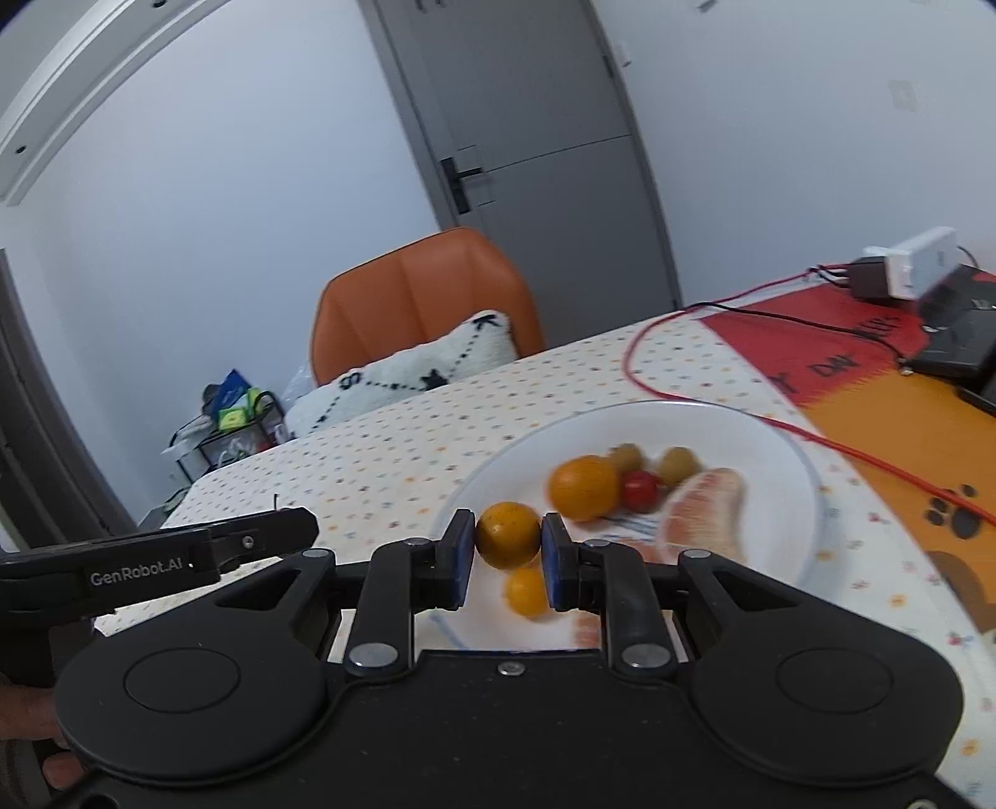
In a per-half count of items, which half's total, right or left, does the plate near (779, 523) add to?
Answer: Right.
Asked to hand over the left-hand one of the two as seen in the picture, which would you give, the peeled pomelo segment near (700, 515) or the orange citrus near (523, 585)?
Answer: The orange citrus.
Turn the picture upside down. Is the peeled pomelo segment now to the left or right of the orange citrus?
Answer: Left.
